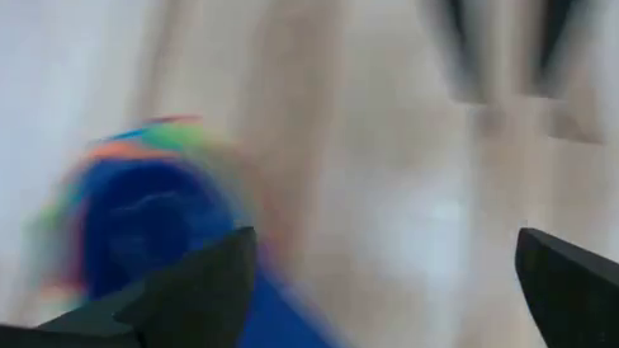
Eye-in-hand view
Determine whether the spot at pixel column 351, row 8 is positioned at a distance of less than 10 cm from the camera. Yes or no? No.
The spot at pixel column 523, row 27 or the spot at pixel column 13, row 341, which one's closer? spot at pixel column 13, row 341
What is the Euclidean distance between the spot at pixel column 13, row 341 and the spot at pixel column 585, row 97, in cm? 27.8
